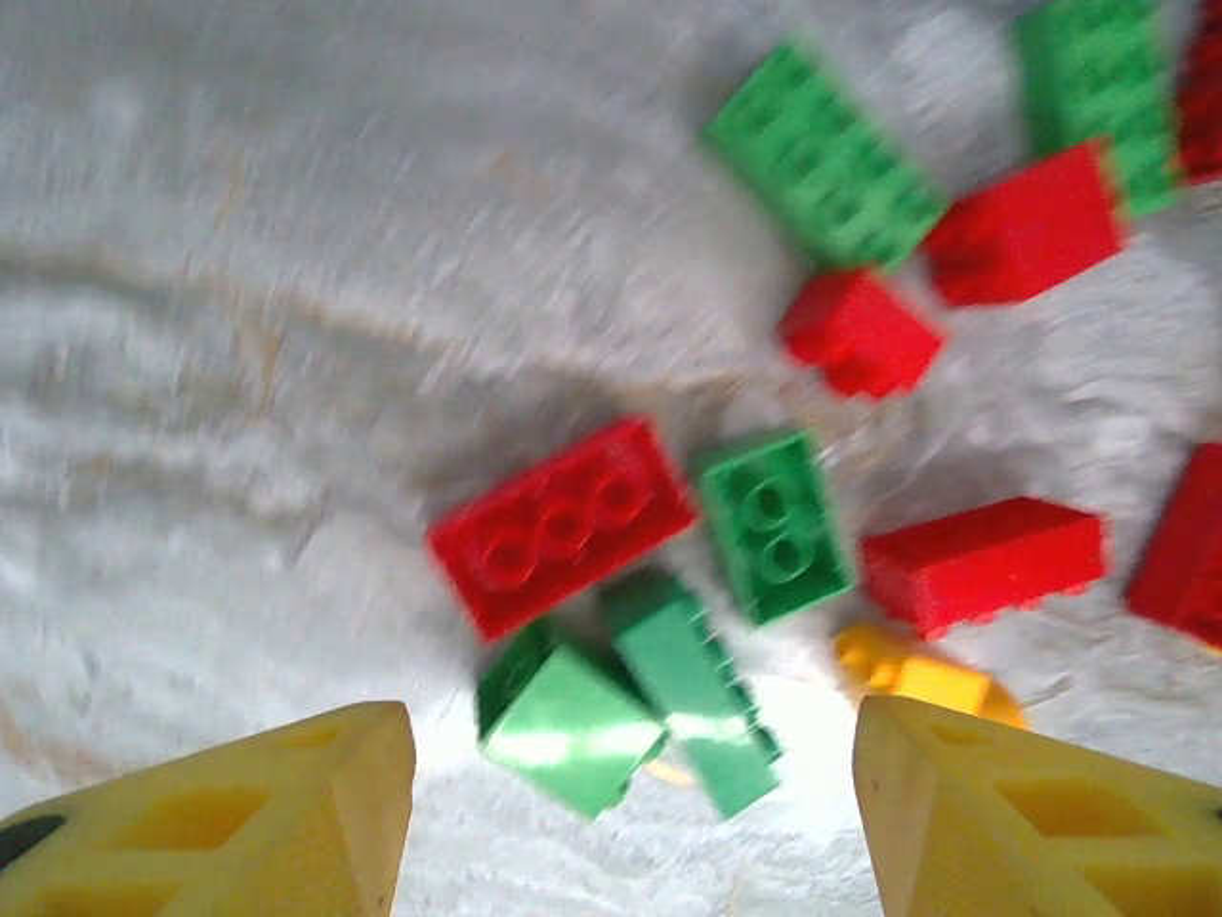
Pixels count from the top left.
longest dimension the long red brick near [560, 526]
Report lengths in mm.
Answer:
Looks like 62mm.
Ignore everything else; how wide is the long red brick near [560, 526] (mm)?
Answer:
I'd put it at 34mm.
What is the distance between the camera and the long red brick near [560, 526] (mm)?
Answer:
Around 195mm.
